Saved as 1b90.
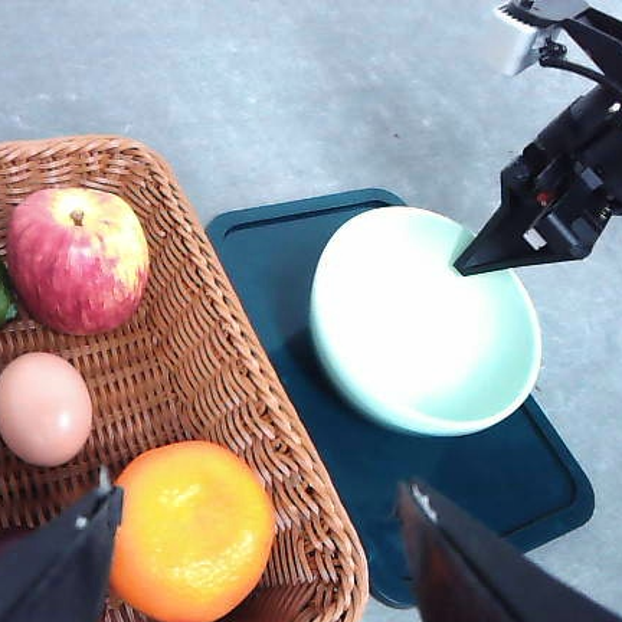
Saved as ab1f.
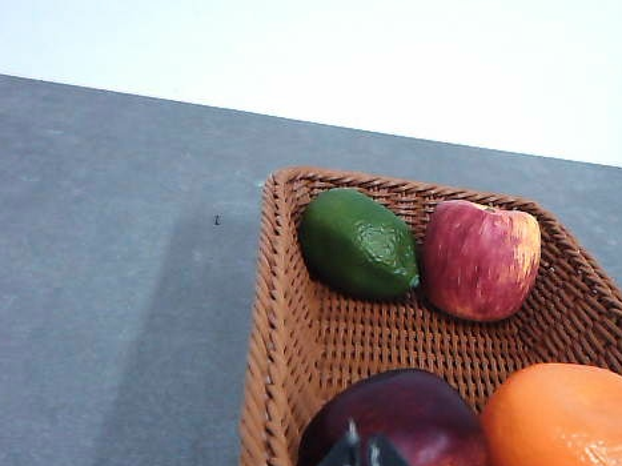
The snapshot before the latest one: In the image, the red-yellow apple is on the left.
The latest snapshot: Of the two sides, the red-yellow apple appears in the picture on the right.
